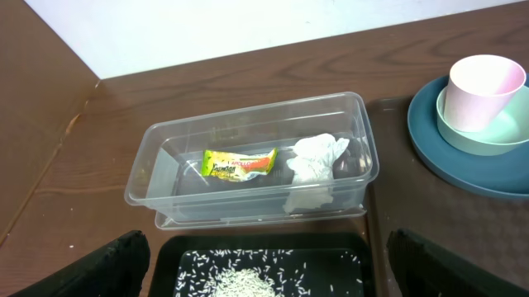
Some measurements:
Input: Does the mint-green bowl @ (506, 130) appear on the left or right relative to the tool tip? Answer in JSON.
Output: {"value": "right"}
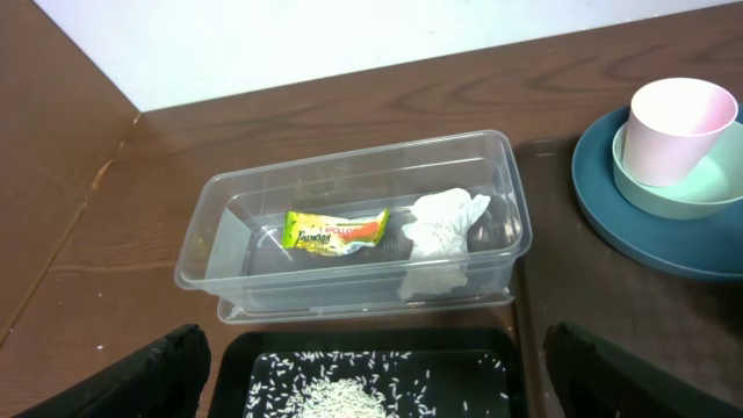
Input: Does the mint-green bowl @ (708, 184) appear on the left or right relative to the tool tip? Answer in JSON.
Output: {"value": "right"}
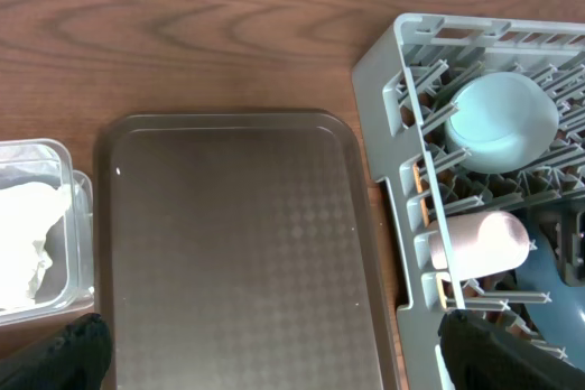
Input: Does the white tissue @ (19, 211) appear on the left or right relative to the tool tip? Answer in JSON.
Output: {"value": "left"}
